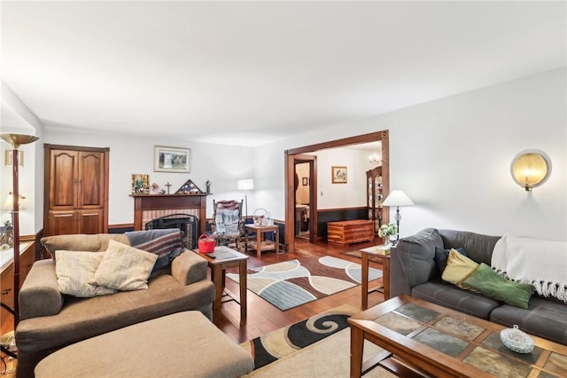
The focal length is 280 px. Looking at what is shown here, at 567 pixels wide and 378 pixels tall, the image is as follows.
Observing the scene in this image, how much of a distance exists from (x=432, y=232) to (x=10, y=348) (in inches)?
159

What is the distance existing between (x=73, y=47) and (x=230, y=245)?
194 inches

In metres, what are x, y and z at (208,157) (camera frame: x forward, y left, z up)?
(6.39, 1.71, 0.72)

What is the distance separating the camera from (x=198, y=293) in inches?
95.7

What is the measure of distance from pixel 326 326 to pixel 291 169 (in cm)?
370

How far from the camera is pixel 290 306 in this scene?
10.2 ft

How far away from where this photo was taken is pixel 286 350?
228 centimetres

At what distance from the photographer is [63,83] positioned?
9.15 ft

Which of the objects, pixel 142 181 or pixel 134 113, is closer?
pixel 134 113

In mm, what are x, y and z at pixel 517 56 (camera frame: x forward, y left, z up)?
(2305, -1935, 1094)

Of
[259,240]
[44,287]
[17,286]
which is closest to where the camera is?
[44,287]

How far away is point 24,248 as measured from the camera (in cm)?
347

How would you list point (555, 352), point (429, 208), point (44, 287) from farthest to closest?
point (429, 208) > point (44, 287) > point (555, 352)

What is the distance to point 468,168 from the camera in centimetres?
314

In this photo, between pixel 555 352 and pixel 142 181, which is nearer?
pixel 555 352

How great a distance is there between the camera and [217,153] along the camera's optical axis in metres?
6.51

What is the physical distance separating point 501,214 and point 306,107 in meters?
2.49

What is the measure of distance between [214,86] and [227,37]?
0.99 meters

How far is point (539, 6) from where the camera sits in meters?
1.67

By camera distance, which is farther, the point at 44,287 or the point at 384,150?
the point at 384,150

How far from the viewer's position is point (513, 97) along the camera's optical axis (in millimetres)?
2805

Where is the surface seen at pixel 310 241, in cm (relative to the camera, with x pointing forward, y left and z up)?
(685, -66, -129)

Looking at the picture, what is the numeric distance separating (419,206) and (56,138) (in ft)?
19.6
